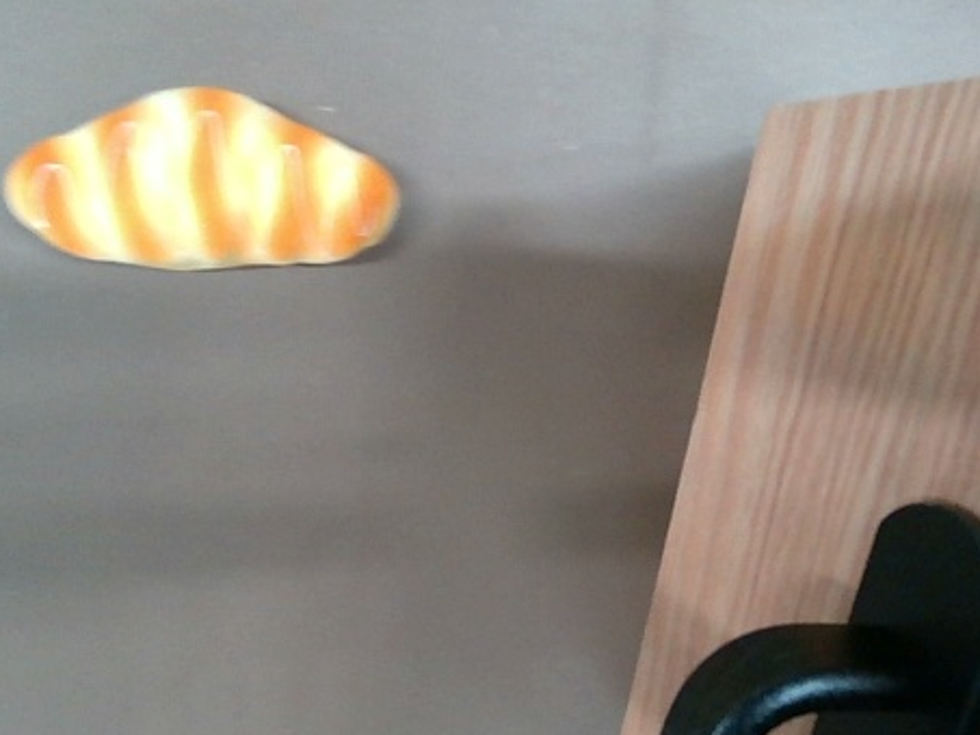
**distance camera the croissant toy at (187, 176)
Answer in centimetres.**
28.9 cm

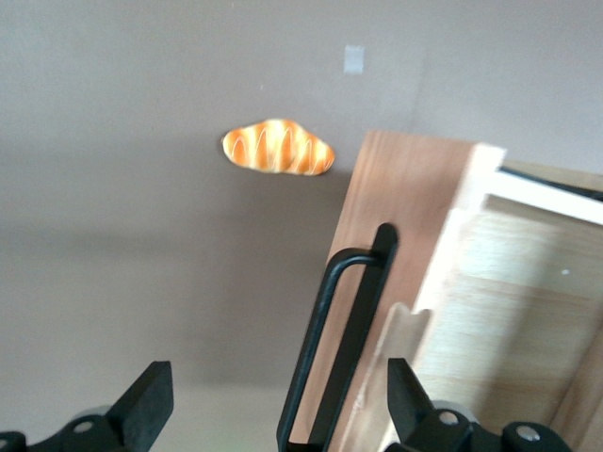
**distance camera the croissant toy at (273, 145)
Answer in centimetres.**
41.9 cm

